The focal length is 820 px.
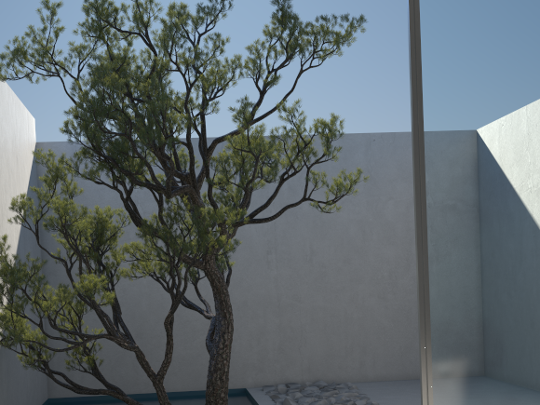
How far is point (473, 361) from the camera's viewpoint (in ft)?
10.5

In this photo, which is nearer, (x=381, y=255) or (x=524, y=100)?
(x=524, y=100)

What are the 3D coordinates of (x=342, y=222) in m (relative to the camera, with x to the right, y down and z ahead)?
(0.79, 0.22, 9.19)

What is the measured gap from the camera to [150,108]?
15.9ft

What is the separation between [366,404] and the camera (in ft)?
24.2

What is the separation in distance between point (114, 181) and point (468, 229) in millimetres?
2734

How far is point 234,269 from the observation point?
898 cm

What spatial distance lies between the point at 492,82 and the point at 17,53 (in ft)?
10.7

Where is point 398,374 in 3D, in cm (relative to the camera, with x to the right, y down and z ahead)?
(143, 192, 911)

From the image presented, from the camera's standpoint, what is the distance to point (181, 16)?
578 centimetres

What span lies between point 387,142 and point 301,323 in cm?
222

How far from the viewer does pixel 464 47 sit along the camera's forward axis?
3.32 meters

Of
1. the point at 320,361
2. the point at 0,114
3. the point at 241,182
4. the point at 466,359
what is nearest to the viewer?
the point at 466,359

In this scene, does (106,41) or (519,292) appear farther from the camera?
(106,41)

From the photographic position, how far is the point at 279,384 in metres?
8.92

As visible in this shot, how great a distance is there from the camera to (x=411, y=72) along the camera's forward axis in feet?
10.7

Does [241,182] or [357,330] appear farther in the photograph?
[357,330]

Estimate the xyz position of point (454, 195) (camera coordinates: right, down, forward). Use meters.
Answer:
(0.71, -0.02, 3.26)

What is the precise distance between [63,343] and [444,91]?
6396 millimetres

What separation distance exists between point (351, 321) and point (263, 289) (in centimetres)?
105

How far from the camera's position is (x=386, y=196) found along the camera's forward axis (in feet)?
30.4

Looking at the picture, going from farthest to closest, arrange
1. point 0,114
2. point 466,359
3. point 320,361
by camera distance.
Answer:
point 320,361 > point 0,114 > point 466,359

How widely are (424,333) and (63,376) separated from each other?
3.55 metres
